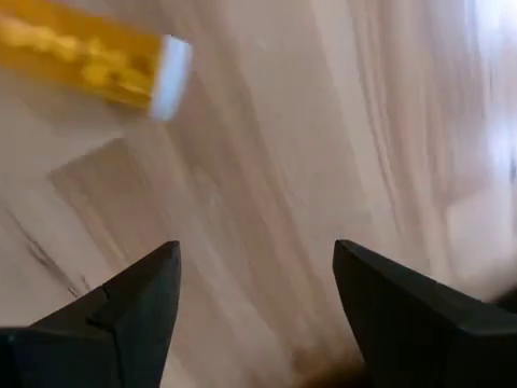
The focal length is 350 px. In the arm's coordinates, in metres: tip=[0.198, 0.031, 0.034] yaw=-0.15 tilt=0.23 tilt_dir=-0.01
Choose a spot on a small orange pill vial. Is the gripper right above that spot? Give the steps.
Small orange pill vial: at (68, 46)
Where the gripper would land: (230, 205)
Offset right in the image ≈ -0.055 m
Offset up in the image ≈ 0.062 m
Image right, in the arm's axes = (cos(yaw), sin(yaw)) = (cos(-0.15), sin(-0.15)) = (0.989, -0.149)
Image up, in the arm's axes = (-sin(yaw), cos(yaw)) = (0.149, 0.989)
Move = offset right · image right + offset up · image up = -0.055 · (0.989, -0.149) + 0.062 · (0.149, 0.989) = (-0.045, 0.070) m
Target = tip + move = (0.198, 0.031) + (-0.045, 0.070) = (0.153, 0.101) m
Distance to move = √((-0.045)² + 0.070²) = 0.083 m
Lined up (within 0.02 m)? 0.083 ≥ 0.02, so no
